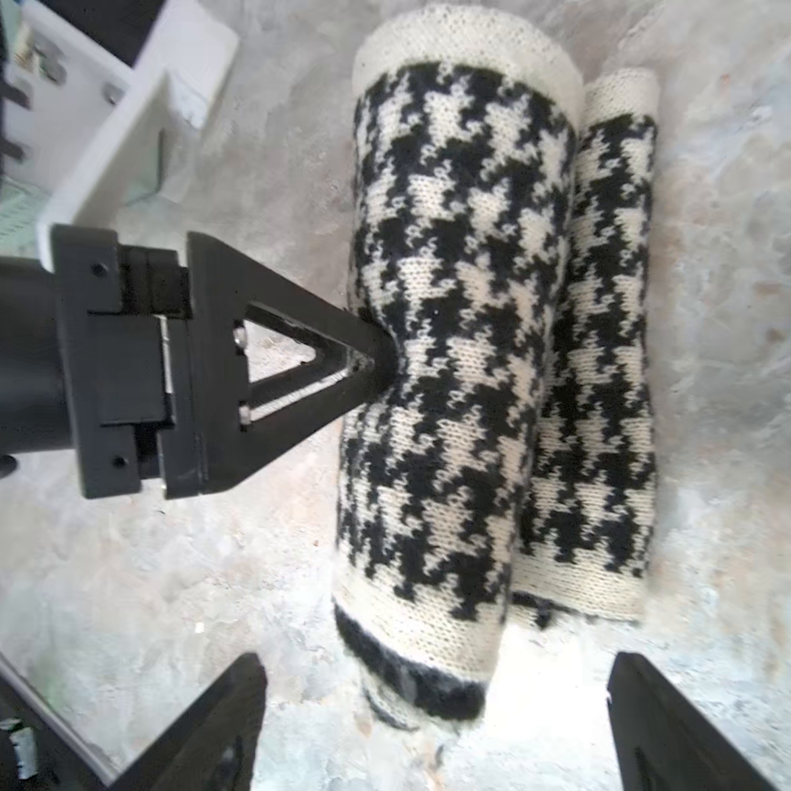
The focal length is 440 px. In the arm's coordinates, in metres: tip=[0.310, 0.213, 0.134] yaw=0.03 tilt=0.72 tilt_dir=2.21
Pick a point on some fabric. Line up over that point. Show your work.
Fabric: at (590, 501)
Where the gripper would land: (555, 567)
Offset right in the image ≈ 0.015 m
Offset up in the image ≈ 0.028 m
Image right, in the arm's axes = (cos(yaw), sin(yaw)) = (cos(0.03), sin(0.03)) = (1.000, 0.030)
Image up, in the arm's axes = (-sin(yaw), cos(yaw)) = (-0.030, 1.000)
Move = offset right * image right + offset up * image up = 0.015 * (1.000, 0.030) + 0.028 * (-0.030, 1.000) = (0.014, 0.028) m
Goal = tip + move = (0.310, 0.213) + (0.014, 0.028) = (0.324, 0.241) m
Distance to move = sqrt(0.014^2 + 0.028^2) = 0.031 m
Lined up already (within 0.02 m)? 0.031 >= 0.02, so no
